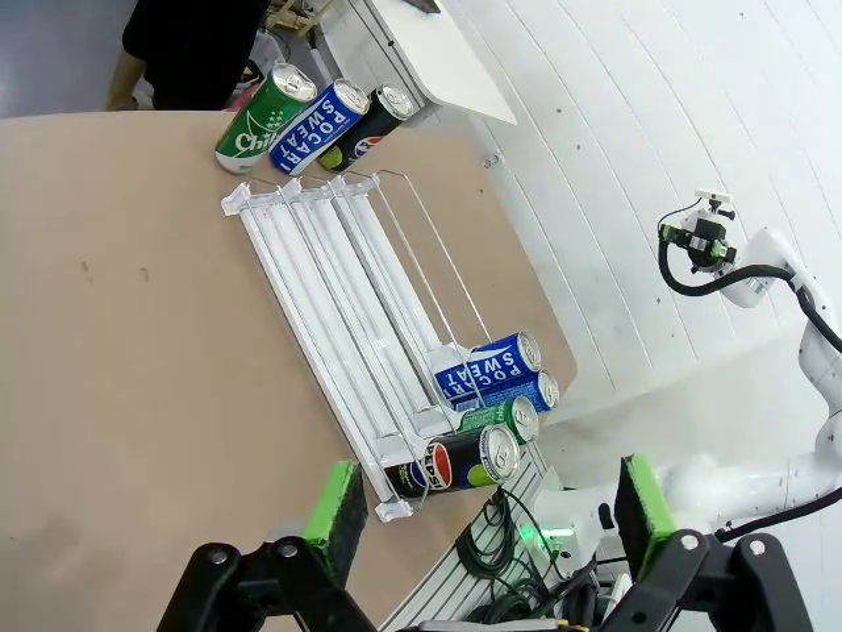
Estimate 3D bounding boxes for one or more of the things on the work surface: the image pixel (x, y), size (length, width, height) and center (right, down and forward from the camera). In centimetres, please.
- white wire can rack: [355, 316], [38.5, 25.9, 4.1], [-4.7, 0.3, 56.2] cm

